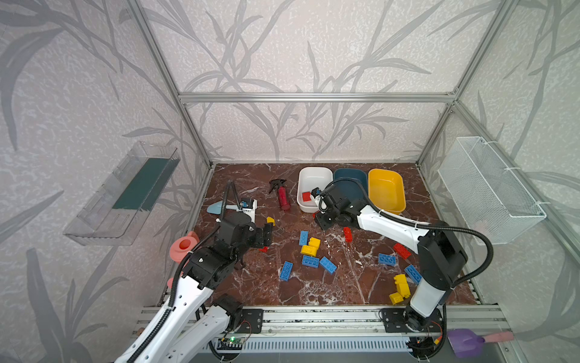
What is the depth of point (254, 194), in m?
1.101
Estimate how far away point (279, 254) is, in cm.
90.4
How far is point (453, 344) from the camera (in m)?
0.701
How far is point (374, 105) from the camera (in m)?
1.020
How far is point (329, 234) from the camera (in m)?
0.960
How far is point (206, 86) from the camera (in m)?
0.940
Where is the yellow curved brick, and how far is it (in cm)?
(309, 250), 89.2 cm
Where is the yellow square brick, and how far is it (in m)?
(313, 241), 0.911 m
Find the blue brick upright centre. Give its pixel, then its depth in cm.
(303, 237), 95.0 cm
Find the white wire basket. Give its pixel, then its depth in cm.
(488, 209), 79.3 cm
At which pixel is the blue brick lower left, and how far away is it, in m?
(286, 272), 0.838 m
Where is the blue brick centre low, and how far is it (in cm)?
(310, 261), 86.3 cm
